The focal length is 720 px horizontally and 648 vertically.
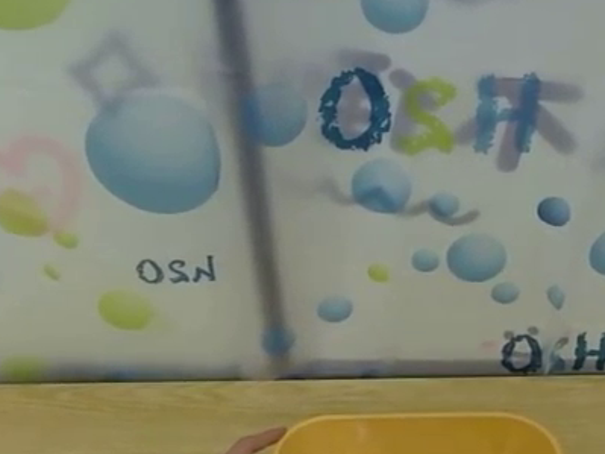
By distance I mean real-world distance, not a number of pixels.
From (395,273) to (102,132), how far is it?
0.314 meters

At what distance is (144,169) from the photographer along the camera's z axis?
665 mm

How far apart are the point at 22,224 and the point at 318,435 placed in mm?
357

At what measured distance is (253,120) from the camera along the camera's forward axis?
641 mm

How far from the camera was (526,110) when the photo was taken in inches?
24.72

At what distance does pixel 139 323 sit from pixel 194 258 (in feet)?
0.361

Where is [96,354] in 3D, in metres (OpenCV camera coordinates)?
(-0.218, 0.151, 0.792)

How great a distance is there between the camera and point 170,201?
68.5 cm

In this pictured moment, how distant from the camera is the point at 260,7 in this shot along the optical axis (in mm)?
594

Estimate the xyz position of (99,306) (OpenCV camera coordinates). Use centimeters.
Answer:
(-20.6, 9.1, 75.8)

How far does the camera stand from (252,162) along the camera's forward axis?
66.1 cm

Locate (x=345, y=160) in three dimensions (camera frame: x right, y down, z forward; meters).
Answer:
(0.041, -0.069, 0.677)

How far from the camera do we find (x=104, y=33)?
0.607 m

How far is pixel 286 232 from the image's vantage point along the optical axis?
71.2 cm

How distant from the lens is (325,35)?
2.026 feet
